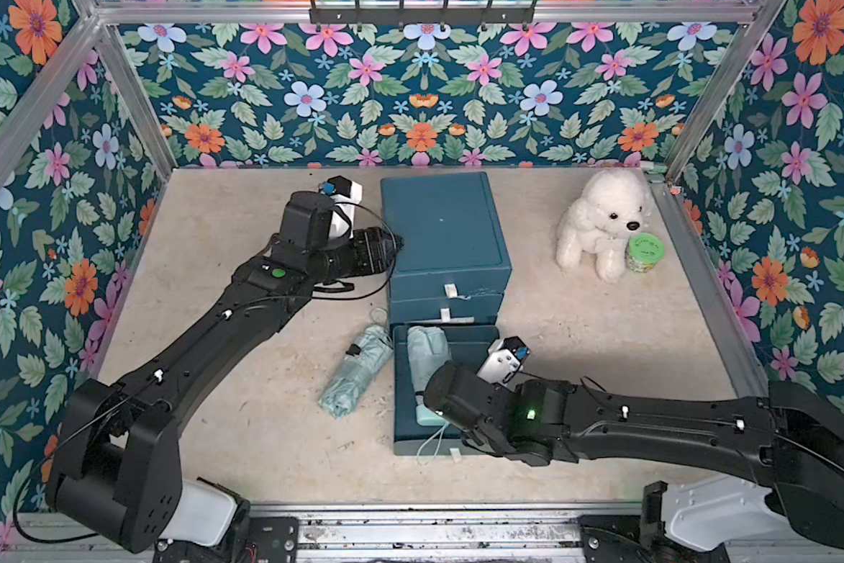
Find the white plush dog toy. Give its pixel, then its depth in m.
(614, 205), 0.925 m
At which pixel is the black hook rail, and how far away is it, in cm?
(445, 16), 93.6 cm
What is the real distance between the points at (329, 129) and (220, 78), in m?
0.249
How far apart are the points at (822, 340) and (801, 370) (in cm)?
7.5
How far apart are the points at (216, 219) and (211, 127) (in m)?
0.207
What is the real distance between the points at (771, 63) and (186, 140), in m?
1.189
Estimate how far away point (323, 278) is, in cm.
70.0
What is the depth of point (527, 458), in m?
0.565
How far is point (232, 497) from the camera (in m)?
0.650
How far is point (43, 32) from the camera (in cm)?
84.6
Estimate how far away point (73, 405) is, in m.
0.433
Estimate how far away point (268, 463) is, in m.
0.833
